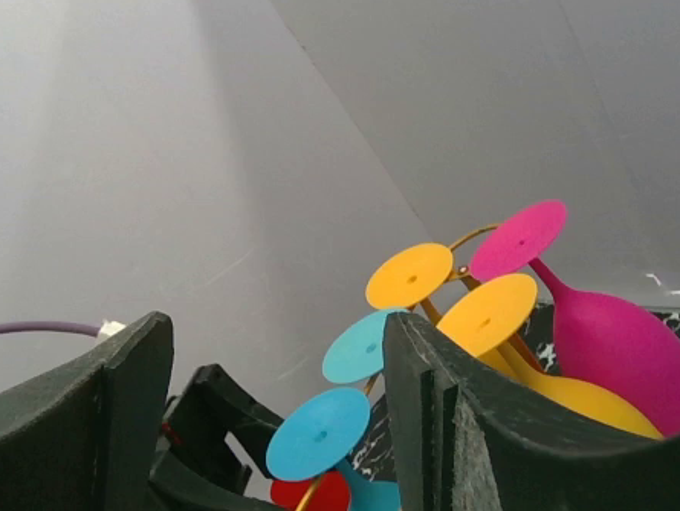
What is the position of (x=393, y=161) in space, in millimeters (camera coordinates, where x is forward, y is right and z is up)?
(1007, 88, 156)

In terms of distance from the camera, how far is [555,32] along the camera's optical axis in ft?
2.189

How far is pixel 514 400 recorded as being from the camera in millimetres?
89

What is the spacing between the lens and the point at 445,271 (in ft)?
1.479

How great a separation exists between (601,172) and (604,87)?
0.114 meters

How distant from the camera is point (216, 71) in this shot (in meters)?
0.887

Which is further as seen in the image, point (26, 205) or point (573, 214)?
point (573, 214)

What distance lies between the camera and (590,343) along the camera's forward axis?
1.329ft

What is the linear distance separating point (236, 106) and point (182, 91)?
0.083 meters

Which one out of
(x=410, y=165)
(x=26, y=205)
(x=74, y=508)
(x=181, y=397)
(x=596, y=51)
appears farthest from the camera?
(x=410, y=165)

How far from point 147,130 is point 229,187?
143 millimetres

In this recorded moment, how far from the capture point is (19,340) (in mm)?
753

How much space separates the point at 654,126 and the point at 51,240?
0.739 meters

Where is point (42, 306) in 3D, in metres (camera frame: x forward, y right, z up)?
(0.767, -0.391, -0.067)

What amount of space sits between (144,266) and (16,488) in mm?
806

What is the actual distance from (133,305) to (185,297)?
0.074 m

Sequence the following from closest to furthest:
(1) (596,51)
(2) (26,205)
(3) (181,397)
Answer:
(3) (181,397) → (1) (596,51) → (2) (26,205)

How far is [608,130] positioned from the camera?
701 mm

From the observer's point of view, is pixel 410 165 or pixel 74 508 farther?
pixel 410 165

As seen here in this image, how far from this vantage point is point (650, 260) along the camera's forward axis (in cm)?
78.1

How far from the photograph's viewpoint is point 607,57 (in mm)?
645

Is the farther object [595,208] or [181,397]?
[595,208]

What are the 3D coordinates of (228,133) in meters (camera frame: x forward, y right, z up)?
(0.895, -0.168, 0.182)
